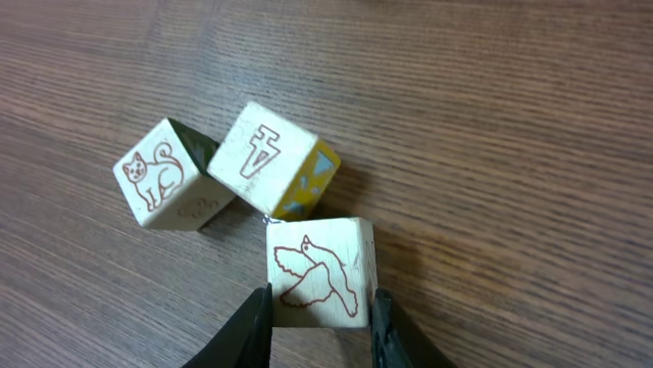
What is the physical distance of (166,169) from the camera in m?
0.117

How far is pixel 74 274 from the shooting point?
0.532 ft

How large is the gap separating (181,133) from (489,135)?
0.367 feet

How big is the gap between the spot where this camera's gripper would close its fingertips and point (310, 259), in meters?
0.013

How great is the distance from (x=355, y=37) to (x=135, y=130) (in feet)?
0.384

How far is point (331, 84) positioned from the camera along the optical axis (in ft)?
0.453

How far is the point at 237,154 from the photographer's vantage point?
11.0 cm

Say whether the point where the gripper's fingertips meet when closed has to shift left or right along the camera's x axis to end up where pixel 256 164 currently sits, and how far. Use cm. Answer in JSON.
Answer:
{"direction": "left", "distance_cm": 2.1}

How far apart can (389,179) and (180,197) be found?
2.98 inches

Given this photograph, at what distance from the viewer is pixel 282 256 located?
3.88 inches

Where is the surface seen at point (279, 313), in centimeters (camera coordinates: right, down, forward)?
(-1.3, 3.8, 9.6)

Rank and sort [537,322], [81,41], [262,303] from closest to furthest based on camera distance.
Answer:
1. [262,303]
2. [537,322]
3. [81,41]

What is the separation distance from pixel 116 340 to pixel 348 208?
123 millimetres

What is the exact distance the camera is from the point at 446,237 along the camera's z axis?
11.5 centimetres

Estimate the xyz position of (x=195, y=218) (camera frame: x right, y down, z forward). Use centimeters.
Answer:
(-5.2, 1.4, 13.3)

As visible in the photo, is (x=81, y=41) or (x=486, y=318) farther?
(x=81, y=41)

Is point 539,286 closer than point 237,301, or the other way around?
point 539,286

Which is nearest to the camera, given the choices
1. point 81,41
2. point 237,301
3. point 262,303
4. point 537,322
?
point 262,303

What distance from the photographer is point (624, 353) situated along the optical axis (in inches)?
3.76

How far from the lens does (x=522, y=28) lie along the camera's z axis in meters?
0.119

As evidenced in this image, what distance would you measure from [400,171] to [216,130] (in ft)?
0.277

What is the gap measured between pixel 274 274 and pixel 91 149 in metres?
0.139

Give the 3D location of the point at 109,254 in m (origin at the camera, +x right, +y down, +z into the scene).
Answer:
(-0.103, 0.034, 0.158)

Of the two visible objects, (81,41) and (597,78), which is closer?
(597,78)

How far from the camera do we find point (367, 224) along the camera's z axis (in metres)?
0.109

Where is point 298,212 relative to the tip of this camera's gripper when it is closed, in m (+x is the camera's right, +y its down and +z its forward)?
(-0.009, -0.024, 0.025)

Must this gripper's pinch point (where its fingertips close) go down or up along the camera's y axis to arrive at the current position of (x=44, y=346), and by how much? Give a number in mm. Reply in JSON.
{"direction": "down", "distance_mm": 45}
